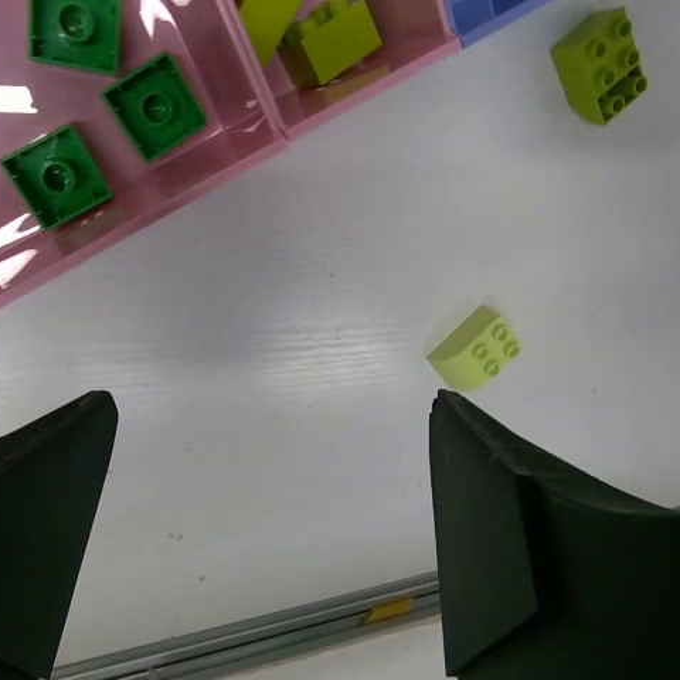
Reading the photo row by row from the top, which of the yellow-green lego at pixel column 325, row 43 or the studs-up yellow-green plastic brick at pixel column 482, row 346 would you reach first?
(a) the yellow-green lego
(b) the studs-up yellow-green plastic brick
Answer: a
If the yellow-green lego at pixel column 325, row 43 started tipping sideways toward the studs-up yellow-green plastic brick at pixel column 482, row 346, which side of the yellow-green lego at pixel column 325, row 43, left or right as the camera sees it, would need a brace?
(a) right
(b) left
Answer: a
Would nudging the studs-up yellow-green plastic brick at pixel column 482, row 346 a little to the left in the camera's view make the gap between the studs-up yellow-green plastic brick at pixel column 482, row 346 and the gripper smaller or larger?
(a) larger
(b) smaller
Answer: b
